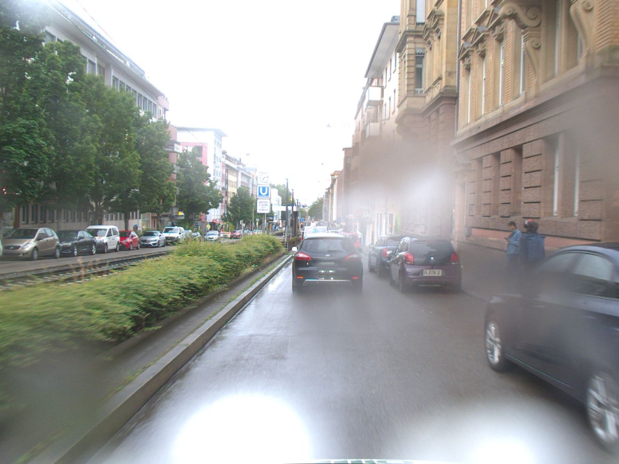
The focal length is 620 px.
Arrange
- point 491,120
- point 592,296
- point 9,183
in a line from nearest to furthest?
point 592,296 < point 491,120 < point 9,183

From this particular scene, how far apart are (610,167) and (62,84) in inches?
1380

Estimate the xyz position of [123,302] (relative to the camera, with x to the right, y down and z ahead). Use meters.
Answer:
(-2.08, 0.75, 7.09)

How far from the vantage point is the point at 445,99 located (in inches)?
1124

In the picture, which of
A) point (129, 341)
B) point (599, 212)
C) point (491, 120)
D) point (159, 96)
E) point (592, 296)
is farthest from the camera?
point (159, 96)

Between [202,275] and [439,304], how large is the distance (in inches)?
221

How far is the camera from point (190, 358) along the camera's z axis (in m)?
7.38

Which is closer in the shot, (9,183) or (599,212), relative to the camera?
(599,212)

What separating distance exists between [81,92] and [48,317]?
135 feet

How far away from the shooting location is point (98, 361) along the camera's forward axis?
19.3ft

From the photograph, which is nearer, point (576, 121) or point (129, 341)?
point (129, 341)

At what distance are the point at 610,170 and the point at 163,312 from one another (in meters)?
9.27

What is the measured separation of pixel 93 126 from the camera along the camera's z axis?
41.0 m

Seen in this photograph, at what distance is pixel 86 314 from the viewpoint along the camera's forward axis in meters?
5.83

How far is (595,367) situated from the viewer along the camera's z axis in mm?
4775

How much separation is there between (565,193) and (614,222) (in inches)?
89.9

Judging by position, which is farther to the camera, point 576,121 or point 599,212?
point 576,121

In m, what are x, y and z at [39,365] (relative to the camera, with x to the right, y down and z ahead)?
(-1.92, 0.90, 4.52)

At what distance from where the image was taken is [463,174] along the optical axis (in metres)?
24.2

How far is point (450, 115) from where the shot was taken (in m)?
28.7

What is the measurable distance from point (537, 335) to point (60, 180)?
39.6m

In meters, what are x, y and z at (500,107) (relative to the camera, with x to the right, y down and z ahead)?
(6.32, -3.93, 20.43)

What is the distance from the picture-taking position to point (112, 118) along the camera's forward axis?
4734cm
